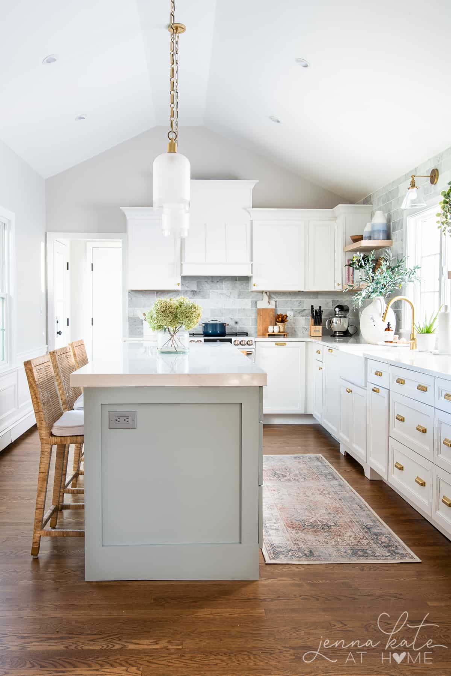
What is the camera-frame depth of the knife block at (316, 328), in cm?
559.0
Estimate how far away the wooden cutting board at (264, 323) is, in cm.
588.3
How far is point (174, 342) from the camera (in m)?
3.127
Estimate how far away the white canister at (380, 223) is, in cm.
472.7
